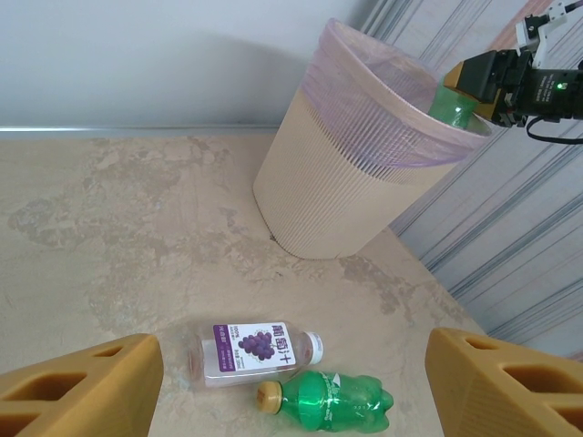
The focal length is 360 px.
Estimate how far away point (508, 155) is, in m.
0.69
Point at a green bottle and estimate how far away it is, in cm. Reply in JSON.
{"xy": [332, 402], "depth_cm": 37.4}
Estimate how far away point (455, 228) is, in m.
0.78
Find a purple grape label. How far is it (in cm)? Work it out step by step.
Position in the image: (221, 330)
Endpoints: (221, 325), (228, 372)
Size in the image = √((228 − 221)² + (372 − 325)²) = 48 px
Physical size ≈ 5.0 cm
Depth = focal length × physical size ÷ size in the image = 360 × 5.0 ÷ 48 = 37.5 cm
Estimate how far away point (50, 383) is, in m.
0.07
